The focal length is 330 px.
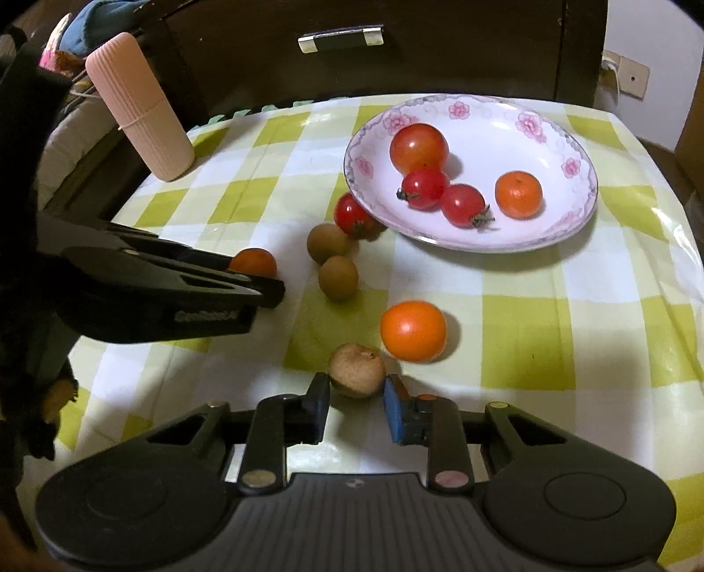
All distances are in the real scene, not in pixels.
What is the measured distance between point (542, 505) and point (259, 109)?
1.540 ft

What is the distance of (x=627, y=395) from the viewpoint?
0.133 meters

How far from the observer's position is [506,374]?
0.161 m

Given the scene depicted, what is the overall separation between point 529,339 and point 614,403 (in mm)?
66

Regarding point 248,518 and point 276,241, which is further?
point 276,241

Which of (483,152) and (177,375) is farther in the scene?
(483,152)

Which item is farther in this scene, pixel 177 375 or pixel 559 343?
pixel 177 375

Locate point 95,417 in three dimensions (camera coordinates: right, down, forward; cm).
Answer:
(-20.5, 8.9, 18.8)

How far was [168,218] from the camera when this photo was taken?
11.27 inches

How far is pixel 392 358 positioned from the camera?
0.180m

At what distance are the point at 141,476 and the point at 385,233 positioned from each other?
8.05 inches

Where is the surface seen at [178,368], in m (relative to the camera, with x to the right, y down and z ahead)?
(-0.122, 0.043, 0.200)

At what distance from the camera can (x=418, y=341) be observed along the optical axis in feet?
0.516

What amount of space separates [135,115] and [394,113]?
0.842 feet

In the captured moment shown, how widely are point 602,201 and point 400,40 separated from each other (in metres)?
0.251

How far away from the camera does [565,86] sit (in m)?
0.235

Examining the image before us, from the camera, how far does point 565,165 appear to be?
0.645 feet

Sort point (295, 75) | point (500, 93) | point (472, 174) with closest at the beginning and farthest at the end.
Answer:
point (472, 174), point (500, 93), point (295, 75)

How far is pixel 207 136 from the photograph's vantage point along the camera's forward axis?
0.358 m

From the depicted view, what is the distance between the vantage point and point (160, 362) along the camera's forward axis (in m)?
0.204

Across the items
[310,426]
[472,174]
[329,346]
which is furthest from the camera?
[472,174]

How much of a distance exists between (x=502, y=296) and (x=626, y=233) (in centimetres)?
11.7

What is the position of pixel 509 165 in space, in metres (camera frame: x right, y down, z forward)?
(0.123, -0.111, 0.223)
